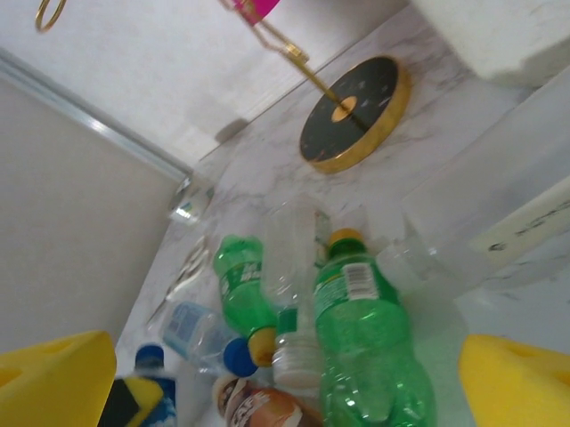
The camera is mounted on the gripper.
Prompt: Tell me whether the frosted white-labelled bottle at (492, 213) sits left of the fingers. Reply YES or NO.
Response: NO

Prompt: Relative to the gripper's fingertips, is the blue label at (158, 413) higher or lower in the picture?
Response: lower

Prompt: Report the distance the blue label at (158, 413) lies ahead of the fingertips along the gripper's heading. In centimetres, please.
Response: around 14.3 cm

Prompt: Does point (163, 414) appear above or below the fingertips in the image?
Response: below

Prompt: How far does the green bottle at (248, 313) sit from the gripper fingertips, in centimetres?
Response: around 22.3 cm

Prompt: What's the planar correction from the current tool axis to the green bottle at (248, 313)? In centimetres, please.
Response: left by 3.5 cm and down by 13.4 cm

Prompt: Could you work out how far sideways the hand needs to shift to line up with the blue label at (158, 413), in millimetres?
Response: left by 117 mm

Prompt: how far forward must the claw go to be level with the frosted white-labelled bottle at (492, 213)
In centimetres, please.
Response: around 9.6 cm

